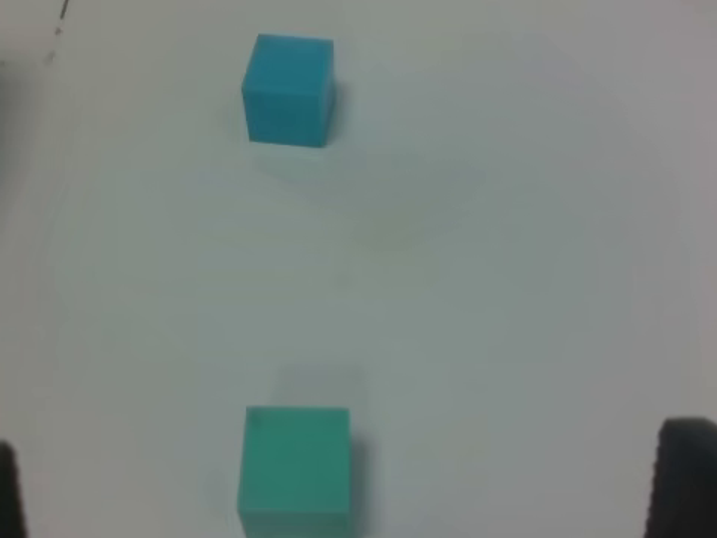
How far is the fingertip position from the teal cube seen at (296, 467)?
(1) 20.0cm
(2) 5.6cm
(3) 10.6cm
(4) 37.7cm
(1) 20.0cm
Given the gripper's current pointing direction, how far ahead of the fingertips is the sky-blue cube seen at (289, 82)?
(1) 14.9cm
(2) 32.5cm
(2) 32.5cm
